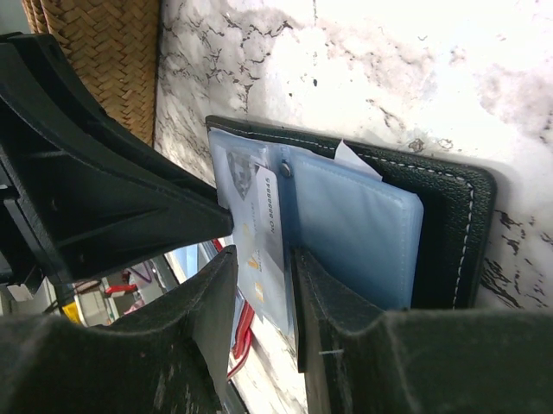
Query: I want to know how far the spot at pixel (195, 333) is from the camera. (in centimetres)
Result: About 8 centimetres
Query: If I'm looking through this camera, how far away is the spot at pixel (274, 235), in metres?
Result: About 0.14 metres
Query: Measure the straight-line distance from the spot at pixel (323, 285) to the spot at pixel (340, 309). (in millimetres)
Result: About 18 millimetres
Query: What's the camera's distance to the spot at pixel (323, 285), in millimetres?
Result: About 98 millimetres
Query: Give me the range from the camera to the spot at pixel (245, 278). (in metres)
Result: About 0.19 metres
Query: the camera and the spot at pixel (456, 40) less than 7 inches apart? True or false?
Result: True
